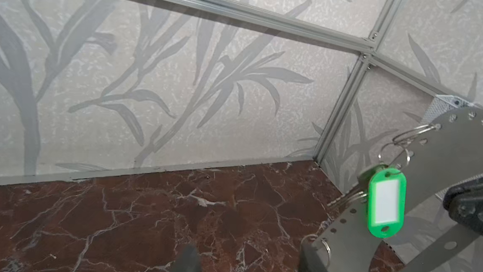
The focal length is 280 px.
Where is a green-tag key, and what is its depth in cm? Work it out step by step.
Location: (386, 203)
Endpoints: (384, 238), (388, 167)
Span in the image = √((388 − 384)² + (238 − 167)²) = 71 px
True span ≈ 4.6 cm
Distance = focal length × true span ÷ span in the image = 280 × 4.6 ÷ 71 = 18.1 cm
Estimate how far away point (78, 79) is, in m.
0.531
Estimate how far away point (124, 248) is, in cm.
48.8
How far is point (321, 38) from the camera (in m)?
0.729
